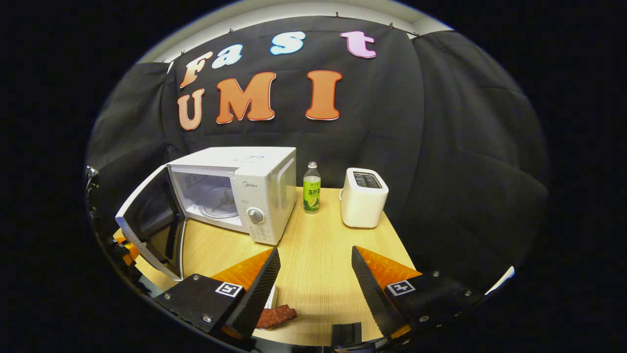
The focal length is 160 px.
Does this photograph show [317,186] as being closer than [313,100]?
Yes

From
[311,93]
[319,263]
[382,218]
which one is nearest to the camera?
[319,263]

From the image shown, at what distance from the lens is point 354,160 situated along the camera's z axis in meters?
0.736

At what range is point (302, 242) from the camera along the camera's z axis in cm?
42.2

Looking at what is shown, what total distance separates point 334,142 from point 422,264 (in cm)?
86.7

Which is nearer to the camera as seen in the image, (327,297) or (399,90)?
(327,297)

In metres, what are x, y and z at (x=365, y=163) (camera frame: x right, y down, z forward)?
(0.254, -0.096, 0.735)

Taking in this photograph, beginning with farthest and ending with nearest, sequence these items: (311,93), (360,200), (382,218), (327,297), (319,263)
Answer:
(311,93)
(382,218)
(360,200)
(319,263)
(327,297)

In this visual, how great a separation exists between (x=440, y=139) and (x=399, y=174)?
307 mm

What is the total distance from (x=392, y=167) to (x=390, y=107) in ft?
1.136

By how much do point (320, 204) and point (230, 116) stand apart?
67.3 centimetres

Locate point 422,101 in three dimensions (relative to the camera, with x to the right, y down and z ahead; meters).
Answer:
(0.558, -0.463, 0.560)

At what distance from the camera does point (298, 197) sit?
0.679 meters

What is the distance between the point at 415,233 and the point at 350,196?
0.557 m

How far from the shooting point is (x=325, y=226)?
49.7cm

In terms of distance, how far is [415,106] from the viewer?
0.581 m

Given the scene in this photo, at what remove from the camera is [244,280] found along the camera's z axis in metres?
0.078

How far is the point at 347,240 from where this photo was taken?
428mm

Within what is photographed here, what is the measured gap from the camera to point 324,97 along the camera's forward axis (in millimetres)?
623

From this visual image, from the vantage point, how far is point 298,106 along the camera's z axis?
2.126ft

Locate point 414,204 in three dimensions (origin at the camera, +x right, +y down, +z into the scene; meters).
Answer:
(0.536, 0.145, 0.700)

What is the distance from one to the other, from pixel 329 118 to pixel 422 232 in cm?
79.6

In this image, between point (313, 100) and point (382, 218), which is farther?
point (313, 100)
